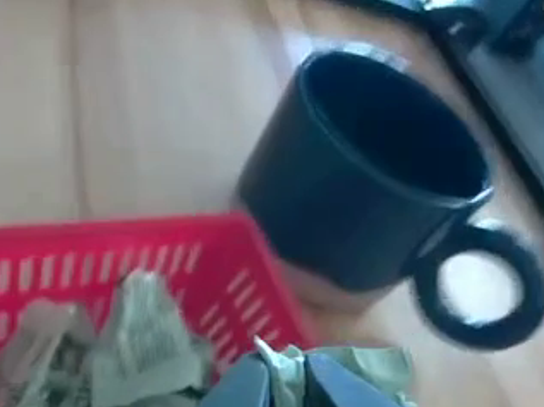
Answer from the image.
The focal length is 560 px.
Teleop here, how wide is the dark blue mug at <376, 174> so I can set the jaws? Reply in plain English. The estimated width of the dark blue mug at <376, 174> is 5.3 inches.
